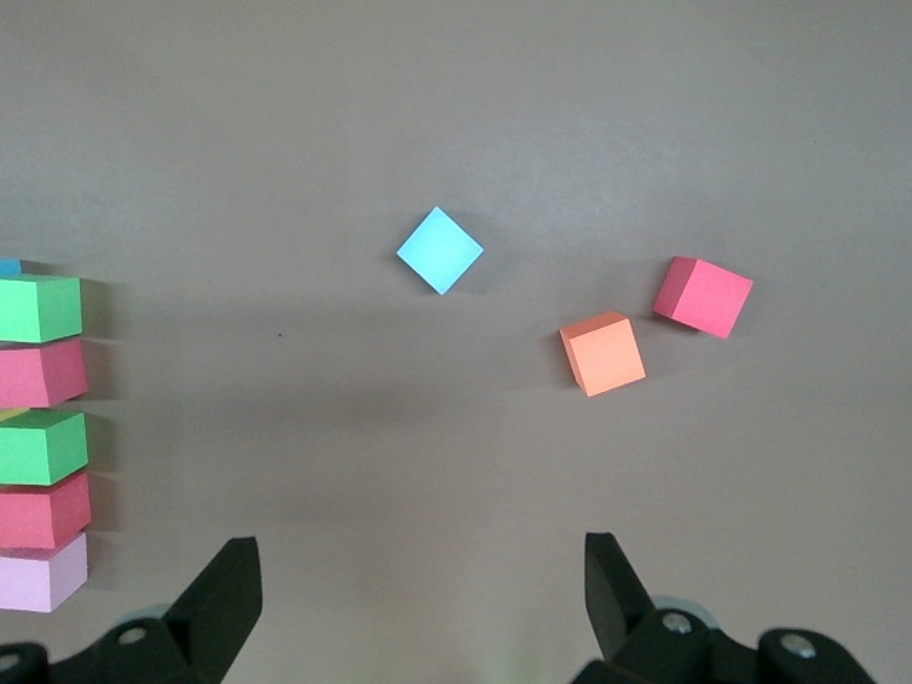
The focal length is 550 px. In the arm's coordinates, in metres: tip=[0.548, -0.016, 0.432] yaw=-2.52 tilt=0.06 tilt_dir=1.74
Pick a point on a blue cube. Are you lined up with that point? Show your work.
Blue cube: at (438, 250)
Where the gripper would land: (455, 332)
Gap right in the image ≈ -0.014 m
Gap up in the image ≈ 0.087 m
Image right, in the arm's axes = (cos(yaw), sin(yaw)) = (cos(-2.52), sin(-2.52)) = (-0.813, -0.582)
Image up, in the arm's axes = (-sin(yaw), cos(yaw)) = (0.582, -0.813)
Move = gap right * image right + gap up * image up = -0.014 * (-0.813, -0.582) + 0.087 * (0.582, -0.813) = (0.062, -0.063) m
Goal = tip + move = (0.548, -0.016) + (0.062, -0.063) = (0.610, -0.079) m
Length of the move = sqrt(0.062^2 + (-0.063)^2) = 0.088 m
Lined up (within 0.02 m)? 0.088 >= 0.02, so no
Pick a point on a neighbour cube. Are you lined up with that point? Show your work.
Neighbour cube: at (600, 342)
Where the gripper would land: (455, 332)
Gap right in the image ≈ 0.143 m
Gap up in the image ≈ -0.004 m
Image right, in the arm's axes = (cos(yaw), sin(yaw)) = (cos(-2.52), sin(-2.52)) = (-0.813, -0.582)
Image up, in the arm's axes = (-sin(yaw), cos(yaw)) = (0.582, -0.813)
Move = gap right * image right + gap up * image up = 0.143 * (-0.813, -0.582) + (-0.004) * (0.582, -0.813) = (-0.119, -0.080) m
Goal = tip + move = (0.548, -0.016) + (-0.119, -0.080) = (0.429, -0.096) m
Length of the move = sqrt((-0.119)^2 + (-0.080)^2) = 0.143 m
Lined up (within 0.02 m)? 0.143 >= 0.02, so no
